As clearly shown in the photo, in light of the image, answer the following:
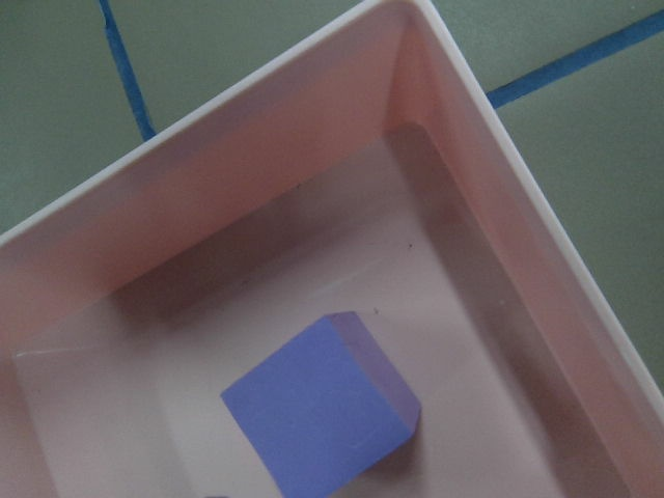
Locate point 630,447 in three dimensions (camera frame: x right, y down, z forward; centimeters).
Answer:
(11.6, 7.8, 18.7)

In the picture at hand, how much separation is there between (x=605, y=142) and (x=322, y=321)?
0.172m

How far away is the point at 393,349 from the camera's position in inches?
10.17

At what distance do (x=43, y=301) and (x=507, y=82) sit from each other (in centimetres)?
28.6

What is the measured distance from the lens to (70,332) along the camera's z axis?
12.13 inches

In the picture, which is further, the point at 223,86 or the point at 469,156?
the point at 223,86

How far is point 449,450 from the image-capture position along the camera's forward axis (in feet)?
0.811

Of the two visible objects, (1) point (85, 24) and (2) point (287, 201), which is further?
(1) point (85, 24)

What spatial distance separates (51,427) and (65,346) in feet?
0.173

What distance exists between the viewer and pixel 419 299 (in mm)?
257

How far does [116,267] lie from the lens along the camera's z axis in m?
0.272

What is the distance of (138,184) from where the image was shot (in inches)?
7.95

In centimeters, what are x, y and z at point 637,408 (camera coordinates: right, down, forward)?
(9.5, 5.0, 14.9)

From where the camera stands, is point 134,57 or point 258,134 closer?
point 258,134

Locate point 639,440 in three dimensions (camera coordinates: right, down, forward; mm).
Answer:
(107, 67, 167)

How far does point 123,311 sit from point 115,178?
13.5cm

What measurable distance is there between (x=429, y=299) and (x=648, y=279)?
0.350 feet

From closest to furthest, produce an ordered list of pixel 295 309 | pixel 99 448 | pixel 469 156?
pixel 469 156
pixel 295 309
pixel 99 448

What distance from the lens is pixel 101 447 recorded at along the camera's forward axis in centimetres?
29.6

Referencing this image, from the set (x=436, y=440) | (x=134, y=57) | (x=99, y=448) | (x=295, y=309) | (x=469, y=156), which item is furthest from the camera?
(x=134, y=57)

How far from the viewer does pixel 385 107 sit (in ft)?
0.774

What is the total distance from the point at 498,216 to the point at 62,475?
0.303 metres

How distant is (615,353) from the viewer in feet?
0.479
